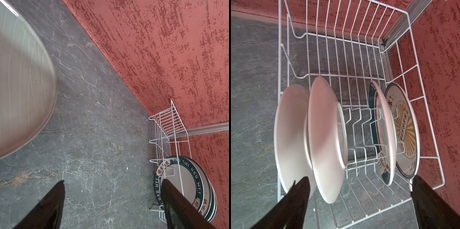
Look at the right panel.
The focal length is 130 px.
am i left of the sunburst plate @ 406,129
yep
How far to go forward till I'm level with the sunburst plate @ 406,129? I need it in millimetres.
That'd be 174 millimetres.
